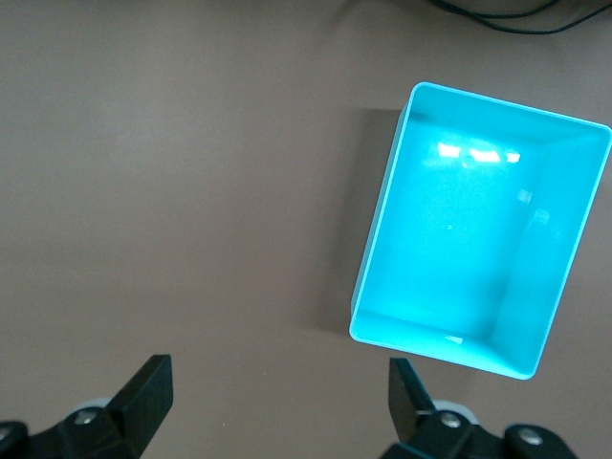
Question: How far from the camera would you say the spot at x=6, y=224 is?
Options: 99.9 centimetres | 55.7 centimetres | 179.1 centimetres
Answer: 55.7 centimetres

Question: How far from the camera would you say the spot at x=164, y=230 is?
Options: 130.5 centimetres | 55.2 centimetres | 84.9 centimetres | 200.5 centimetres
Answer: 55.2 centimetres

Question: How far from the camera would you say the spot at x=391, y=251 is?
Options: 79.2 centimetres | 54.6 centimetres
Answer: 54.6 centimetres

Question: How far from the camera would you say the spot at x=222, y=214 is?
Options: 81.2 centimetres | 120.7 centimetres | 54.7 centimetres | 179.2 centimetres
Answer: 54.7 centimetres

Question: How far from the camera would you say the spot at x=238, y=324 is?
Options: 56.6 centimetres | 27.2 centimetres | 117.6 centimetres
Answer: 56.6 centimetres

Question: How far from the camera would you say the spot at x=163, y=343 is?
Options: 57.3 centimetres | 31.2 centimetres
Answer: 57.3 centimetres

